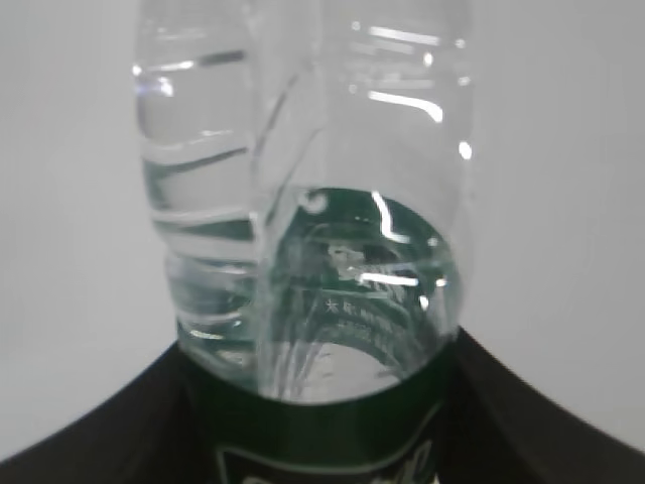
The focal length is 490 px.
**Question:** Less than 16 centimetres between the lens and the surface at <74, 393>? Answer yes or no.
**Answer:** no

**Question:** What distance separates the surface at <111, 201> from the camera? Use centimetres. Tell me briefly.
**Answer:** The surface at <111, 201> sits 39.2 centimetres from the camera.

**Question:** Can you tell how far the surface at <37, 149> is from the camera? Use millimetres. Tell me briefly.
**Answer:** Relative to the camera, the surface at <37, 149> sits at a depth of 303 millimetres.

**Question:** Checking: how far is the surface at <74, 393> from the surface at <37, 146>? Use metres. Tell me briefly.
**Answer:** Between the surface at <74, 393> and the surface at <37, 146>, the distance is 0.170 metres.

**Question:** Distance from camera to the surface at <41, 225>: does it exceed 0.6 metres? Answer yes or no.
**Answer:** no

